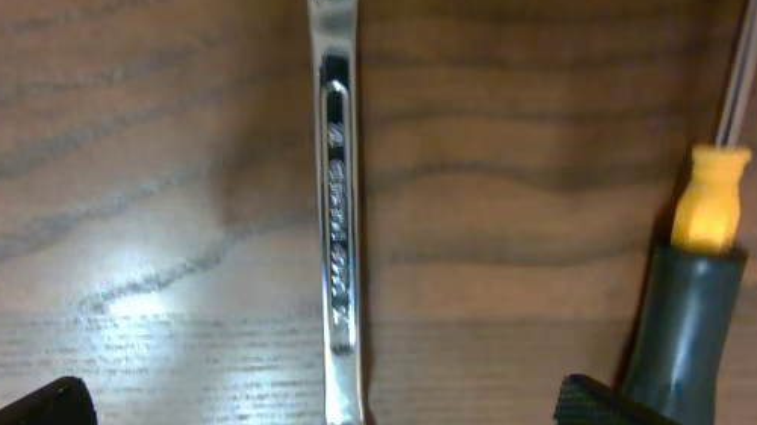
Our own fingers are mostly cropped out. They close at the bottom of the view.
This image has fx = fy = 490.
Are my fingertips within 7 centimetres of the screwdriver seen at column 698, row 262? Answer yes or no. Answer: no
